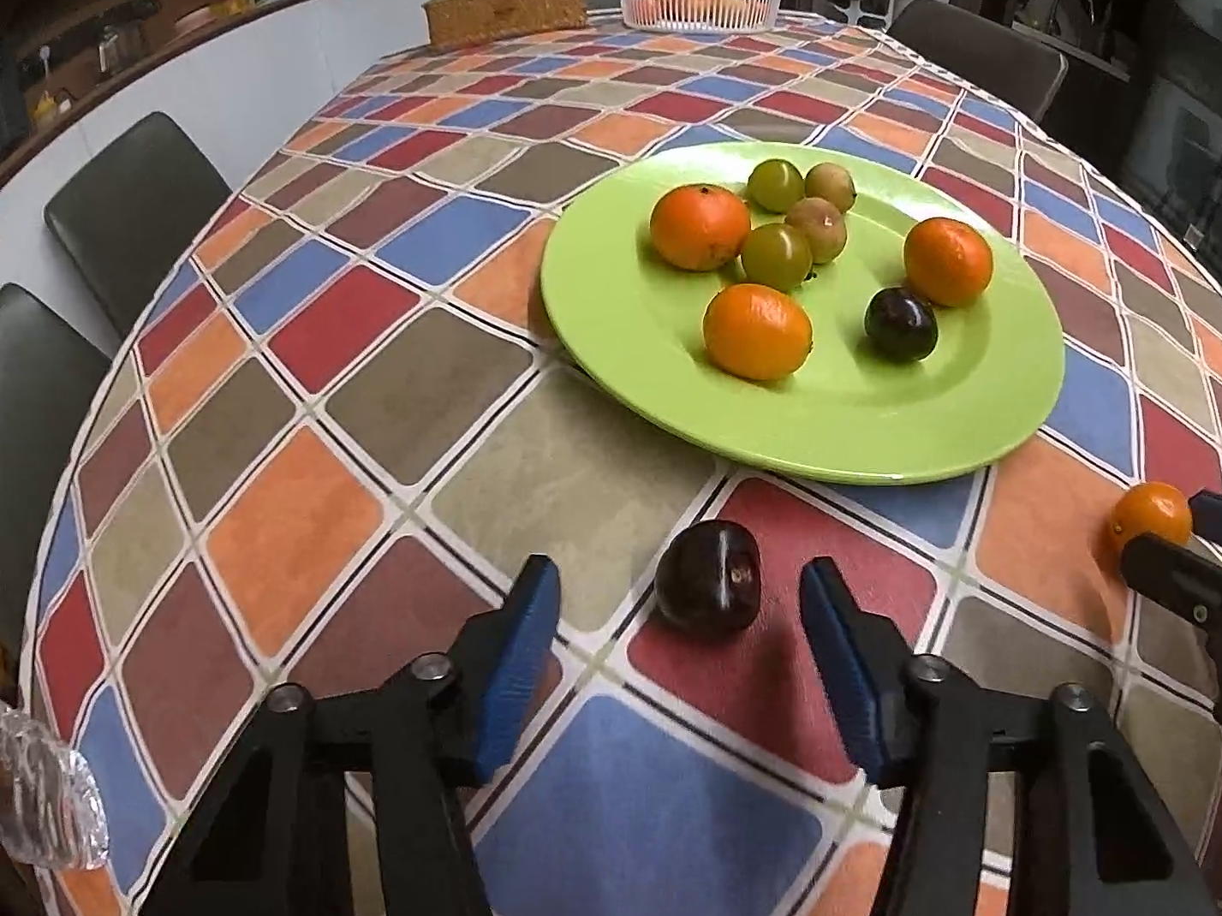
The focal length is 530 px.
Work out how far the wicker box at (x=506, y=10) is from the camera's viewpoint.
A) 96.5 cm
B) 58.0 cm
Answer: B) 58.0 cm
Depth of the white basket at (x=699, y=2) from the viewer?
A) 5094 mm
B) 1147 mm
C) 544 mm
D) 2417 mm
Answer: C) 544 mm
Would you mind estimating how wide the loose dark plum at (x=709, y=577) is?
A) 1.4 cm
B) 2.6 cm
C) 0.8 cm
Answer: B) 2.6 cm
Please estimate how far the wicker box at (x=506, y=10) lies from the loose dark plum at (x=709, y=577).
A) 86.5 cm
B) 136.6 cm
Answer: A) 86.5 cm
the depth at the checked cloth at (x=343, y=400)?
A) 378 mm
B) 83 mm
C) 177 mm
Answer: C) 177 mm
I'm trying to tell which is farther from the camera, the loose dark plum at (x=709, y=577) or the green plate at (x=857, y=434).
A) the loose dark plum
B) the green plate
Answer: B) the green plate
